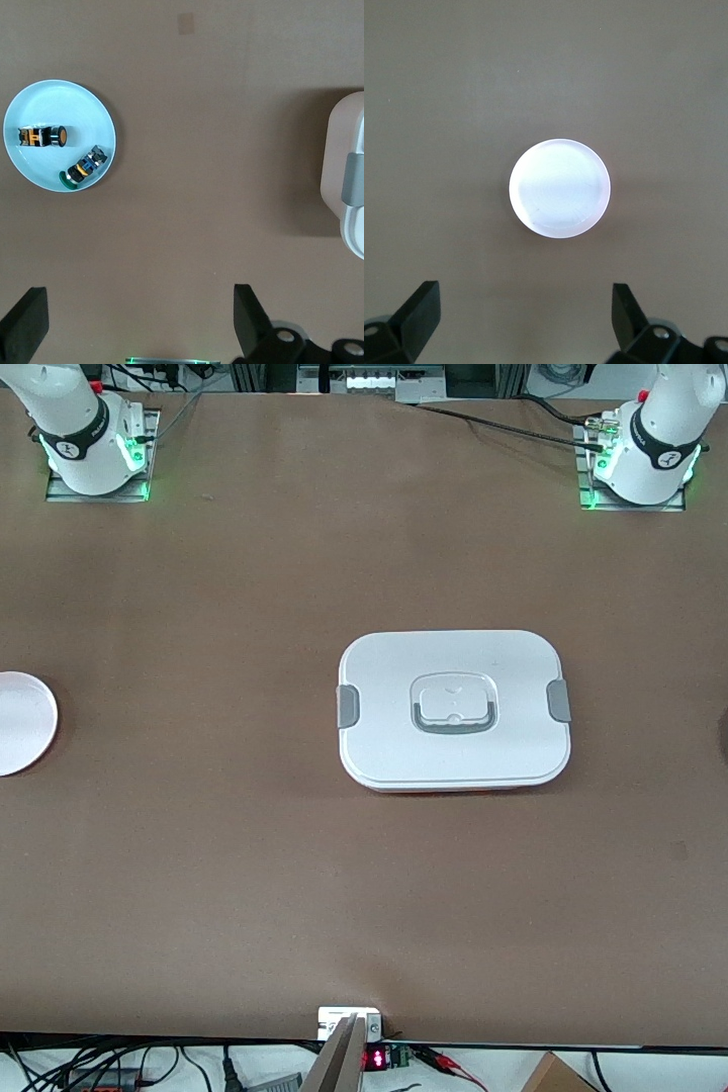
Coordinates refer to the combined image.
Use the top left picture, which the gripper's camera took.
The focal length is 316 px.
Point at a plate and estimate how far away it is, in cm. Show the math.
Pixel: (31, 165)
Edges: (3, 136), (116, 136)
Size in pixels = 116 - 3 = 113 px
Physical size ≈ 18.7 cm
Depth = focal length · physical size / size in pixels = 316 · 18.7 / 113 = 52.3 cm
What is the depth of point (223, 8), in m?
0.462
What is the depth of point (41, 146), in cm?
49.5
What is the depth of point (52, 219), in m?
0.574
